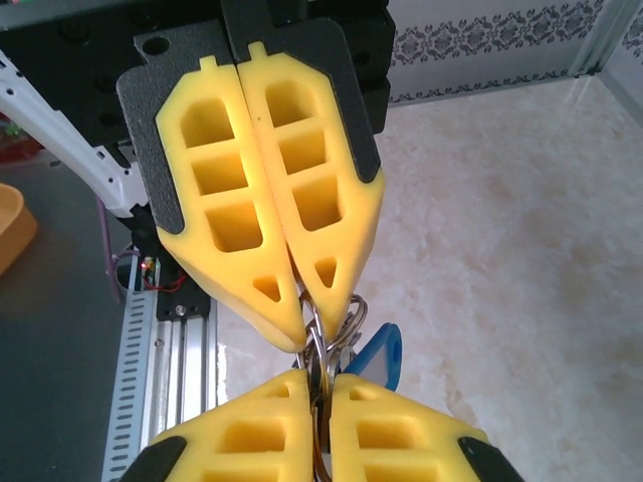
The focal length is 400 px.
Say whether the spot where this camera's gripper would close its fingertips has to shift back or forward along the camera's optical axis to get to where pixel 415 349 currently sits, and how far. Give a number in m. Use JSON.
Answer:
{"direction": "forward", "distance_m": 0.389}

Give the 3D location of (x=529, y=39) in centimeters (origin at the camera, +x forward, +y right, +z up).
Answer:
(72.1, 38.4, 38.0)

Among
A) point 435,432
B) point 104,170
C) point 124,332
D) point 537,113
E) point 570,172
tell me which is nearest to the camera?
point 435,432

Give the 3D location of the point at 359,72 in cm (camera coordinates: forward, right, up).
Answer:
(13.3, 1.3, 5.8)

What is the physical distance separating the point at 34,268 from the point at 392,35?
658mm

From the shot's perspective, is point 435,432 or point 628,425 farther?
point 628,425

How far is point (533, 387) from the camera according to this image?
0.449 m

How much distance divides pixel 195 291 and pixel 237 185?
1.566 feet

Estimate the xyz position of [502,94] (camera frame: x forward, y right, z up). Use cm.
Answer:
(71.4, 33.0, 27.4)

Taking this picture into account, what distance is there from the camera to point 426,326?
0.497 meters

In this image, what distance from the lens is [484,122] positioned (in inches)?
26.77

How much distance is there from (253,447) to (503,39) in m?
0.837

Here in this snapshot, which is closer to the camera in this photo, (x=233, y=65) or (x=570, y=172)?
(x=233, y=65)

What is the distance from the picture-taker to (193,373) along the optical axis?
48.9 cm

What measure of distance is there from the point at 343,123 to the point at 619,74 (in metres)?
0.878

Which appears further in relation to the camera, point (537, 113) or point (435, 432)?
point (537, 113)

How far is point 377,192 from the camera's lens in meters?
0.088

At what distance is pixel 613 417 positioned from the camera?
426 millimetres

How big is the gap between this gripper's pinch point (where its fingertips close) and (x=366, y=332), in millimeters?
416

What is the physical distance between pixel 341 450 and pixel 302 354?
1.31 inches

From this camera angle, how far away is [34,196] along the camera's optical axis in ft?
2.196

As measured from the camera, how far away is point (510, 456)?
0.414 meters

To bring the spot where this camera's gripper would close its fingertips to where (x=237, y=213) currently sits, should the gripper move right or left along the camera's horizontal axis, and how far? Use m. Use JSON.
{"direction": "left", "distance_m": 0.019}

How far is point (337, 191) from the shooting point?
90 millimetres

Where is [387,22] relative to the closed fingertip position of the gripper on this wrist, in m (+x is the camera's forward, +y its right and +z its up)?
(0.030, 0.020, 0.105)

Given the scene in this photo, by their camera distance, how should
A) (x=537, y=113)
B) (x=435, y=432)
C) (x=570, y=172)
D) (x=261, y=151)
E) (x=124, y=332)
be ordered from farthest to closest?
(x=537, y=113), (x=570, y=172), (x=124, y=332), (x=261, y=151), (x=435, y=432)
